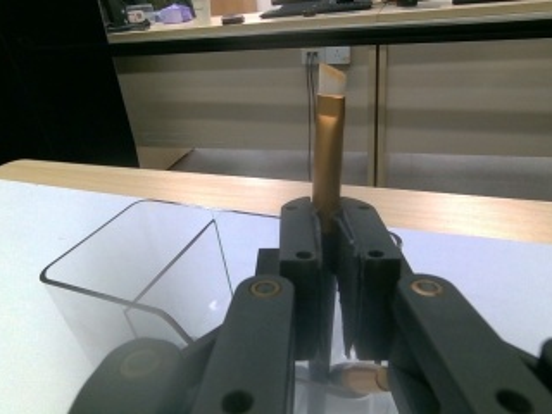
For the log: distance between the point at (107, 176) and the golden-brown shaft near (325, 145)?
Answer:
around 49.5 cm
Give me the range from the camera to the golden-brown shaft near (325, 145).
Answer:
around 9.7 cm
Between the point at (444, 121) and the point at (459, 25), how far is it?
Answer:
around 54.2 cm
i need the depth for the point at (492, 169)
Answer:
around 164.5 cm
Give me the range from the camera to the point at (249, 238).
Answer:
around 17.5 cm
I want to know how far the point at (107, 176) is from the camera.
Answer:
around 52.7 cm
